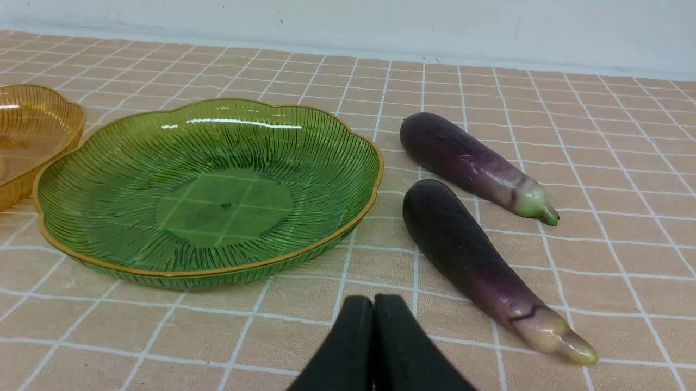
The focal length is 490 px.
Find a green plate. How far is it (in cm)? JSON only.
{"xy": [327, 163], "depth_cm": 43.2}
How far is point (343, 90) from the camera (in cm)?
63.0
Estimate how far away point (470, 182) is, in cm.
41.8
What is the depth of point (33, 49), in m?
0.731
